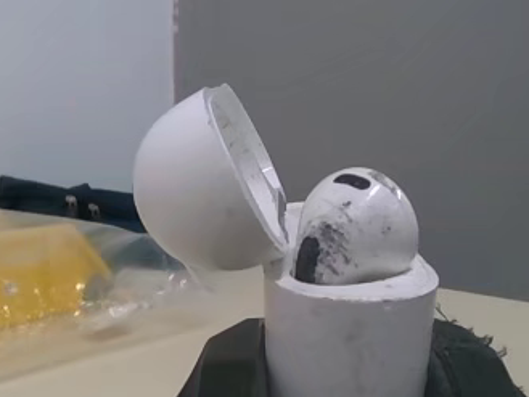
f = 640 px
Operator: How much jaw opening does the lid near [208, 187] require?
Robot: Around 17 millimetres, I'd say.
